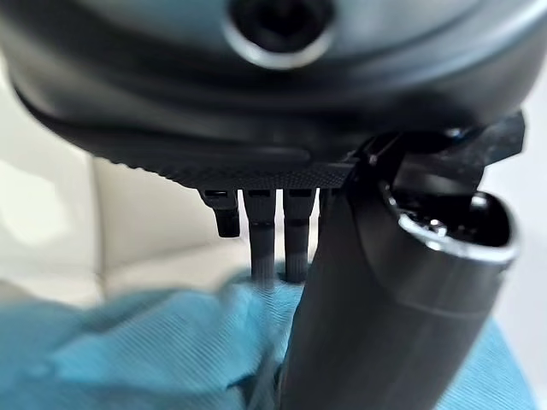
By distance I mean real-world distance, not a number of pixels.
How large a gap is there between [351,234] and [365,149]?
0.022 metres

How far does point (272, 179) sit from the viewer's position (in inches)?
3.38

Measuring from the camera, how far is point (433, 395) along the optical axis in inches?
3.35

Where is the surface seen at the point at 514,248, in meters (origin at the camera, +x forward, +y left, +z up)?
(0.067, -0.059, -0.009)

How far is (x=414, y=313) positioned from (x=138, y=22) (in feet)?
0.283

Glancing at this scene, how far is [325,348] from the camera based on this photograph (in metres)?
0.084

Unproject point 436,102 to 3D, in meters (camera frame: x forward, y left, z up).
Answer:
(0.054, -0.031, 0.023)

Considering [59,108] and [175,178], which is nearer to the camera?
[59,108]

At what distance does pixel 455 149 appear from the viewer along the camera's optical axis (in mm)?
64

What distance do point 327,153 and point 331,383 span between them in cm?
7.6

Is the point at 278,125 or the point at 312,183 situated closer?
the point at 278,125

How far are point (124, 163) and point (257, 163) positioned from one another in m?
0.042

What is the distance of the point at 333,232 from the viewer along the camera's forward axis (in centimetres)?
7.5

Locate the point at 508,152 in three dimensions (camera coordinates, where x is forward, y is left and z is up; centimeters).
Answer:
(7.4, -6.4, 1.8)

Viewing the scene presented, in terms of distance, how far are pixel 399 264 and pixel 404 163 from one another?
0.024 metres

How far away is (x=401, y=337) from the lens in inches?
2.69

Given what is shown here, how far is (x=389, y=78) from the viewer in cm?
4.9

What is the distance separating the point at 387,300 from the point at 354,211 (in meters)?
0.024

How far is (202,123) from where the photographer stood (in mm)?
62

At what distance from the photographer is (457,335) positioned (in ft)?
0.229

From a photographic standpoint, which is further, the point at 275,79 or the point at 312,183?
the point at 312,183
